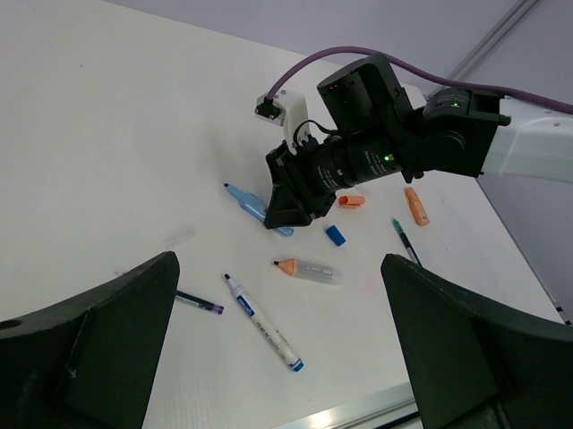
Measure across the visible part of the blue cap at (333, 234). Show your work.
Physical size ~ 3.3 cm
Edge pixels: (328, 227), (342, 244)
Size in pixels = sqrt((342 - 328)**2 + (244 - 227)**2) = 22 px
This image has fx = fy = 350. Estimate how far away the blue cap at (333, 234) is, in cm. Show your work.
Depth = focal length * physical size / size in pixels = 350 * 3.3 / 22 = 52.5 cm
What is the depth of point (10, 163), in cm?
38.2
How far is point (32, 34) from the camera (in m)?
0.493
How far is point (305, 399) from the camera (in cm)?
38.6
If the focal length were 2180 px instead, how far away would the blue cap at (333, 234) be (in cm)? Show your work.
Depth = focal length * physical size / size in pixels = 2180 * 3.3 / 22 = 327.0 cm
